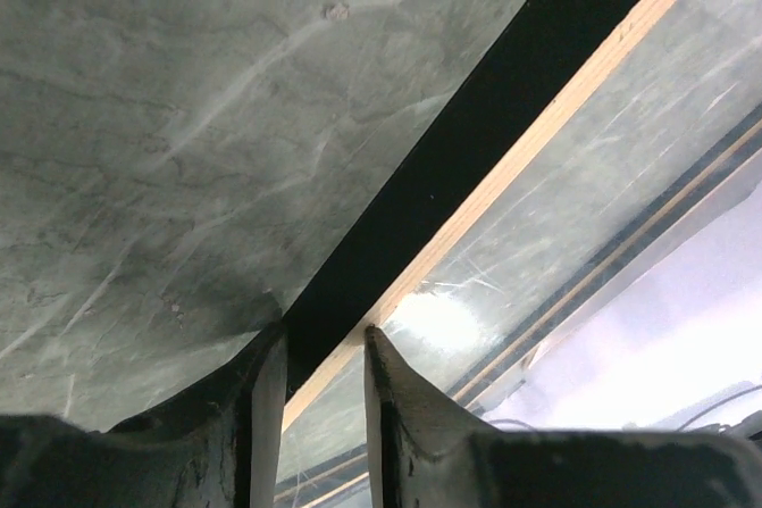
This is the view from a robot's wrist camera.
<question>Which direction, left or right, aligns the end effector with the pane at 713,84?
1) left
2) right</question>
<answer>2</answer>
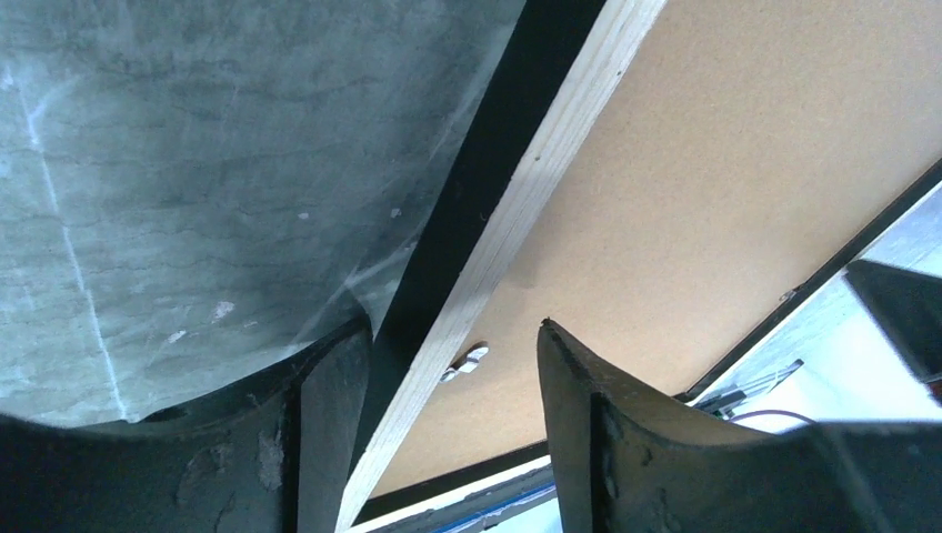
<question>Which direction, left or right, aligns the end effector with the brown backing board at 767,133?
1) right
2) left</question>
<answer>1</answer>
